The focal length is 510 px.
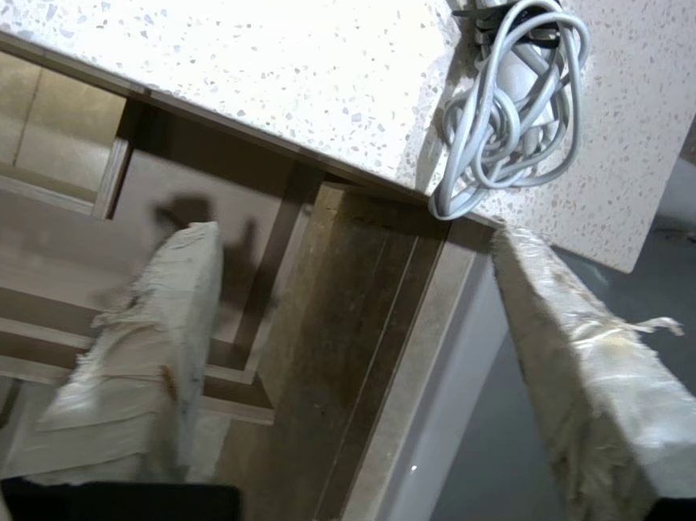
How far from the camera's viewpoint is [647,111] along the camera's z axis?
0.345m

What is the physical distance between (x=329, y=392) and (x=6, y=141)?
2.222 ft

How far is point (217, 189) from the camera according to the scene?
72.7 cm

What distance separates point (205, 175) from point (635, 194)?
545 mm

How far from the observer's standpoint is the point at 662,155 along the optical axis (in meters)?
0.354

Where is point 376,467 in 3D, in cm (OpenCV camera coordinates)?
(3.2, 24.0, 59.1)

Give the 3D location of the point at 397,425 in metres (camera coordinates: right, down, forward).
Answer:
(0.055, 0.188, 0.585)

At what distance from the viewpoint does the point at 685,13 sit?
34.4 centimetres

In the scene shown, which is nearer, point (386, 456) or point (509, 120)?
point (509, 120)

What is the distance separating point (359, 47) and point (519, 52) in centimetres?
8.1

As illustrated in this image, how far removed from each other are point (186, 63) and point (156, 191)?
0.498 m

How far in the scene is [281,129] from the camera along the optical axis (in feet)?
0.859

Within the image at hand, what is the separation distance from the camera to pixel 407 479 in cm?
57.2

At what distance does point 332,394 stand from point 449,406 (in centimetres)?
19.1

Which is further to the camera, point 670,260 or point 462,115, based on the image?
point 670,260

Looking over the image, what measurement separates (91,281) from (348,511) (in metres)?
0.456

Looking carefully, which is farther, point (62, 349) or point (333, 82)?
point (62, 349)

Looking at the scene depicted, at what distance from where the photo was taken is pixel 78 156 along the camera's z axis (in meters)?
0.866

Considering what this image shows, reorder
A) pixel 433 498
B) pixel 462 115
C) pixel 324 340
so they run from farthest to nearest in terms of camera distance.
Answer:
pixel 324 340 > pixel 433 498 > pixel 462 115

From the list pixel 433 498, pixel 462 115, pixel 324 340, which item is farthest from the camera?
pixel 324 340

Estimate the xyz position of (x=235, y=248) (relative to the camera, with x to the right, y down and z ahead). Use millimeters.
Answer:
(-168, -19, 753)

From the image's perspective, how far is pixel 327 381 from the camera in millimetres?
731

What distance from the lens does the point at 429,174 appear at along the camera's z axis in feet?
0.978
